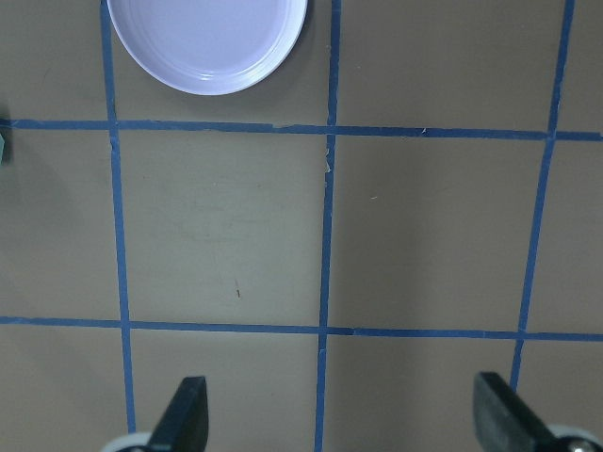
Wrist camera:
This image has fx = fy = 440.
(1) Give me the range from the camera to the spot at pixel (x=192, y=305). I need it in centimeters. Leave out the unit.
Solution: 53.0
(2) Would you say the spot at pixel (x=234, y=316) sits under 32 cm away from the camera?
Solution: no
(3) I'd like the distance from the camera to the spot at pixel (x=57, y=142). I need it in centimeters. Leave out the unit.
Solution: 49.0
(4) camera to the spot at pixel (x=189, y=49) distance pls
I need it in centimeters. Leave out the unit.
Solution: 45.9
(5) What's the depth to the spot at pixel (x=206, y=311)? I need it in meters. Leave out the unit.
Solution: 0.531
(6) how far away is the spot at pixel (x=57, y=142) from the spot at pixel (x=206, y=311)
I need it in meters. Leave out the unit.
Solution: 0.256
